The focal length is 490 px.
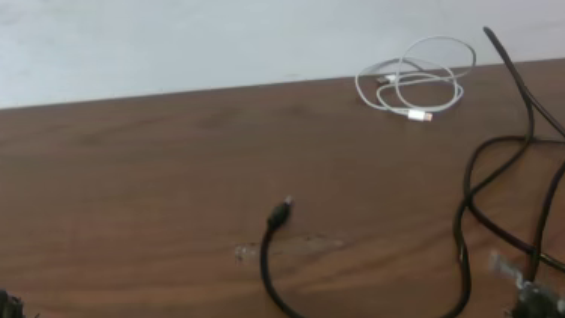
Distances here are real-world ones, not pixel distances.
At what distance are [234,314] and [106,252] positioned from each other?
0.118 m

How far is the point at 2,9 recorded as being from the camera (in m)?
0.533

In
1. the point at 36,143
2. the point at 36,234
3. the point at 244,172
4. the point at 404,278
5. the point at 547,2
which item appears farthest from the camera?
the point at 547,2

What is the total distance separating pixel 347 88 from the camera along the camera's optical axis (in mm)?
606

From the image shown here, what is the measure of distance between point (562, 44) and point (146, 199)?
56.7 centimetres

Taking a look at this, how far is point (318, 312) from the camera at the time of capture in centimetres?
31.1

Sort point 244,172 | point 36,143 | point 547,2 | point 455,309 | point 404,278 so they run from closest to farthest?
point 455,309 < point 404,278 < point 244,172 < point 36,143 < point 547,2

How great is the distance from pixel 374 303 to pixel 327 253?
5.3 centimetres

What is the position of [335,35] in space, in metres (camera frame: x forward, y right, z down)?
(0.606, 0.064, -0.151)

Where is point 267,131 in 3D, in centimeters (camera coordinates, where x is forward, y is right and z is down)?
(51.8, -1.7, -2.8)

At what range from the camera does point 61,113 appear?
1.875 feet

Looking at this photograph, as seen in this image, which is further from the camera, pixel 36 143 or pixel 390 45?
pixel 390 45

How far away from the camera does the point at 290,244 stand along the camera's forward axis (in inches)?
14.35

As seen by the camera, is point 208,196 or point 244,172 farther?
point 244,172

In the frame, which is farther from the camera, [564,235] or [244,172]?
[244,172]

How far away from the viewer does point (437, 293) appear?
0.323 meters

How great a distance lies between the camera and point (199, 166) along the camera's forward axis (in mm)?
463

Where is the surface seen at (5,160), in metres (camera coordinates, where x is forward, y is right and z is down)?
(0.485, -0.285, 0.002)

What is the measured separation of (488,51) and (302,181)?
36.1cm

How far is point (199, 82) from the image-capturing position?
2.005ft

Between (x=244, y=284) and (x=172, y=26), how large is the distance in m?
0.355

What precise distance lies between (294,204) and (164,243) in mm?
110

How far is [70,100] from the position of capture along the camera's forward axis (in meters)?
0.598
